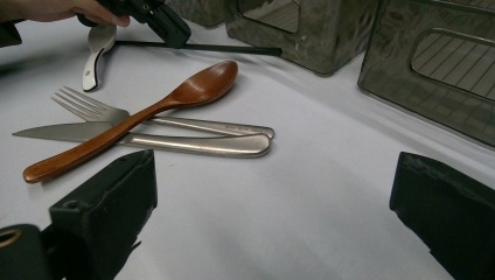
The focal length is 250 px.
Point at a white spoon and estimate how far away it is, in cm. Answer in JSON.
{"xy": [104, 32], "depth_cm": 30.3}
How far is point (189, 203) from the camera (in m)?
0.160
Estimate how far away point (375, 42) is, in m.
0.180
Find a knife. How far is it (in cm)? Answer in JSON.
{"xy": [244, 146], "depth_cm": 18.0}
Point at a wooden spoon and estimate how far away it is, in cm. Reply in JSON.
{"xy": [208, 84], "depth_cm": 21.7}
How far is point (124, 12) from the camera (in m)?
0.260
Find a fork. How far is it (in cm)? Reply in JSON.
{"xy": [90, 109], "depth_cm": 23.4}
